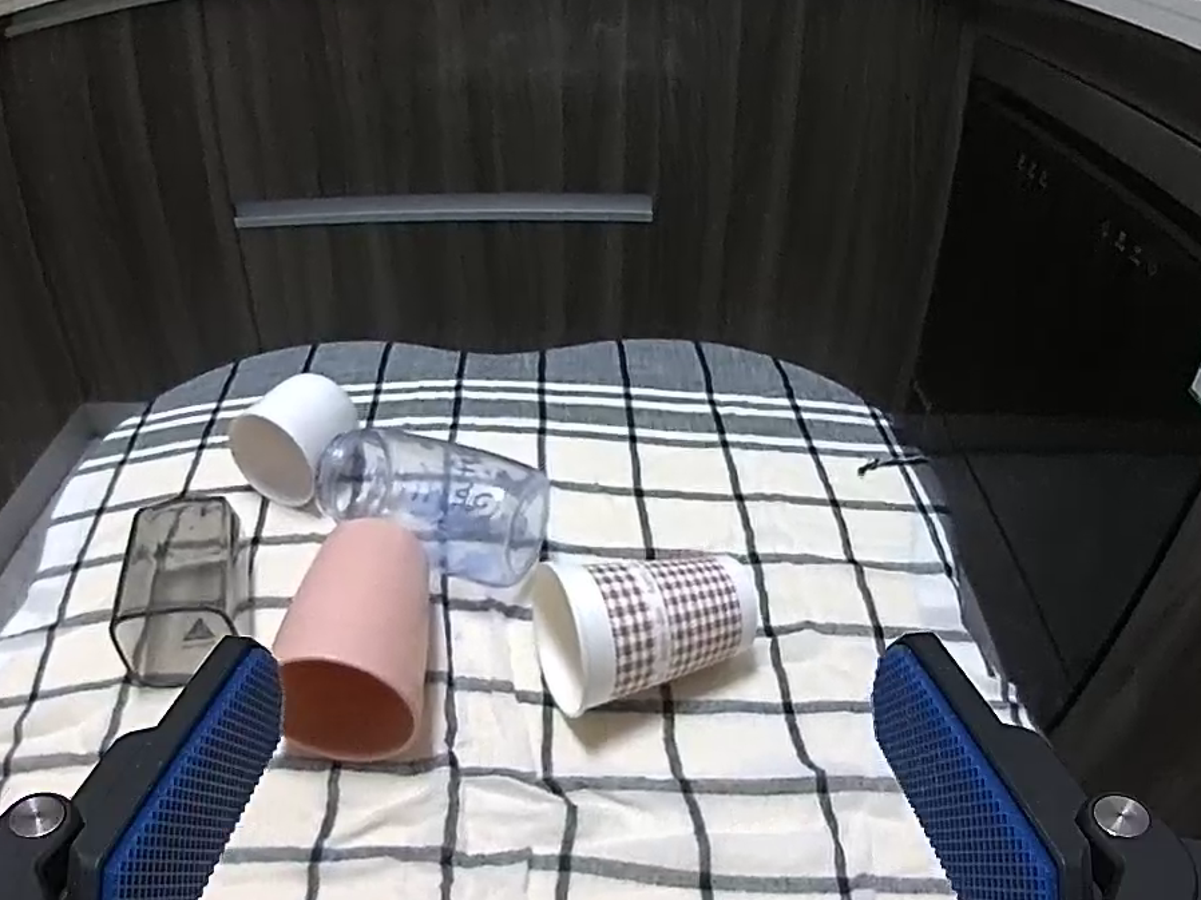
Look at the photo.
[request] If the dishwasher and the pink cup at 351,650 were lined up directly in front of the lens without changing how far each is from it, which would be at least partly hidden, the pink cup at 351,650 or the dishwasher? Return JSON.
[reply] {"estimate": "the dishwasher"}
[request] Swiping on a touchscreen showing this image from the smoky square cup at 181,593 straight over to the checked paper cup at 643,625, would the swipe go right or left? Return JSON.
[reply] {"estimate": "right"}
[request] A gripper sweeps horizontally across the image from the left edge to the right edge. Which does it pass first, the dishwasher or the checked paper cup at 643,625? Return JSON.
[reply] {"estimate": "the checked paper cup"}
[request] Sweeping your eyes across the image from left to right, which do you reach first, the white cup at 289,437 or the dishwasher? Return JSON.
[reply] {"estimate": "the white cup"}
